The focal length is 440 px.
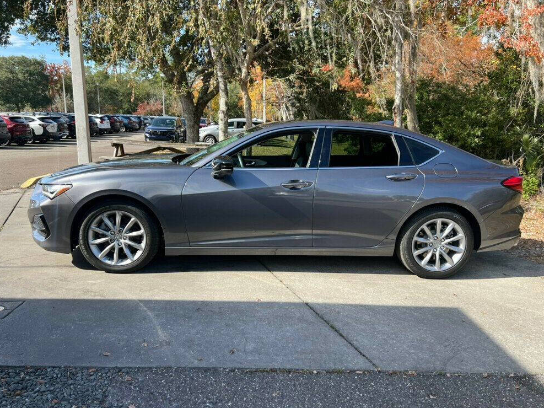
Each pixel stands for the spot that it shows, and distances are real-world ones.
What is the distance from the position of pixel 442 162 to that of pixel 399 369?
2.44 meters

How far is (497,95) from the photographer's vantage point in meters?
10.3

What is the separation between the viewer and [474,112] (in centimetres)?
981

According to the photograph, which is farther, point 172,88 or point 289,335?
point 172,88

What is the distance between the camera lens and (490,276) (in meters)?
4.87

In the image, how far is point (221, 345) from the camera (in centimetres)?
325

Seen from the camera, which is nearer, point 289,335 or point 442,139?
point 289,335

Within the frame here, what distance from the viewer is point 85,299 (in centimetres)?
398

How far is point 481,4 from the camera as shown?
978cm

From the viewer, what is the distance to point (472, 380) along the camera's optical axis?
2.92 meters

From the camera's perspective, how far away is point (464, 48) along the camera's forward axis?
845 inches

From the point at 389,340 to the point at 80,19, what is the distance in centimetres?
993

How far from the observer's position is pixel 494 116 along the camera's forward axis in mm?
9668

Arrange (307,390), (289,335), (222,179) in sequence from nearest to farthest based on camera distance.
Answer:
1. (307,390)
2. (289,335)
3. (222,179)

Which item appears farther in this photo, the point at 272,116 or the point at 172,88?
the point at 272,116

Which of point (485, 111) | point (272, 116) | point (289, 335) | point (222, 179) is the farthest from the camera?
point (272, 116)

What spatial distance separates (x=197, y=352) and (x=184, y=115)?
71.4 feet

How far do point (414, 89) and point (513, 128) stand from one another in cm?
234

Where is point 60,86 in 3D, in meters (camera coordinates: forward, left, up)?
(77.81, 36.85, 20.44)

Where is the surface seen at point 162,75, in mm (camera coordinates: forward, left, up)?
(21151, 5215, 6092)

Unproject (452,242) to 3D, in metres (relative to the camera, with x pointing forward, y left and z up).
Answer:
(4.73, -1.94, -0.42)

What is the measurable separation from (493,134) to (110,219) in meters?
8.46

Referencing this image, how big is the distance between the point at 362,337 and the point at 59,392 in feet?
6.95
